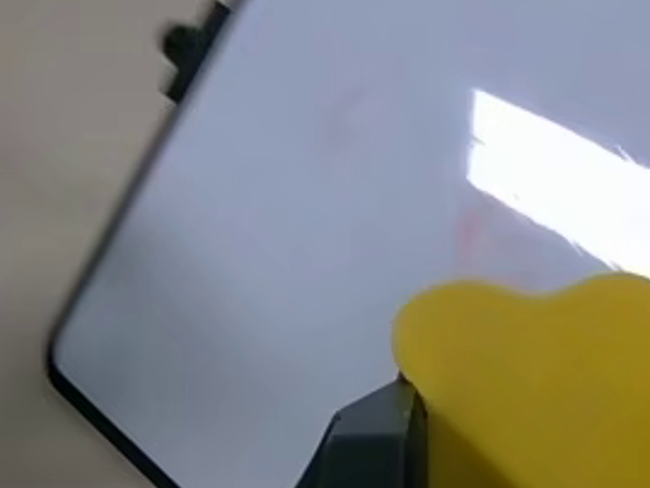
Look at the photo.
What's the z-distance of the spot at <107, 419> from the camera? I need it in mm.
264 mm
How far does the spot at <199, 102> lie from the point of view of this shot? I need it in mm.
275 mm
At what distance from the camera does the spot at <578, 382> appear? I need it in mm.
95 mm
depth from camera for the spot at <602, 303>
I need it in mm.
99 mm
